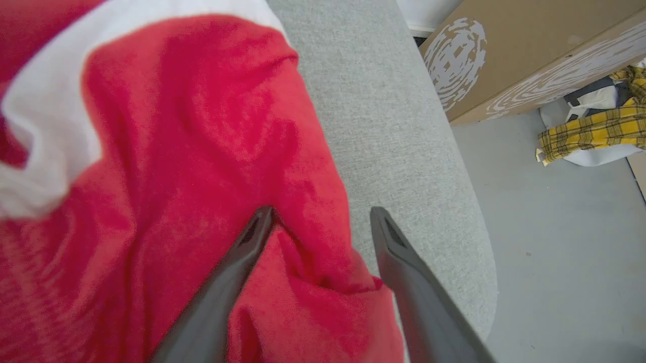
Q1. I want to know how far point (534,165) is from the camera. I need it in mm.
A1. 692 mm

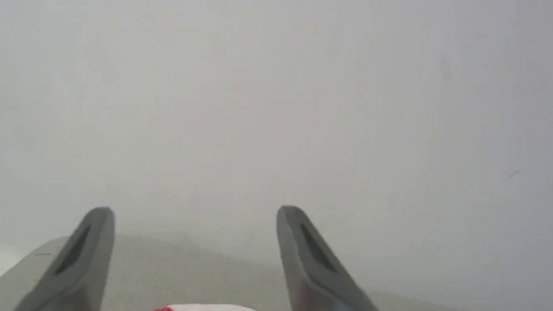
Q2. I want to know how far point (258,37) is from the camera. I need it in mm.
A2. 487 mm

